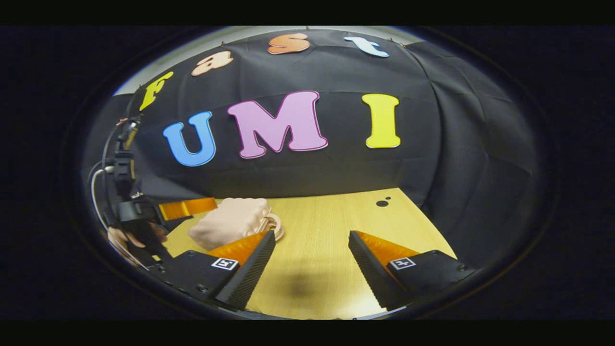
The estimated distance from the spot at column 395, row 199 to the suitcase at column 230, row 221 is 698 millimetres.
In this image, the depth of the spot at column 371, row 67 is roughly 462 millimetres.
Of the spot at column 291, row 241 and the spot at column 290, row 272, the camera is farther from the spot at column 291, row 241.
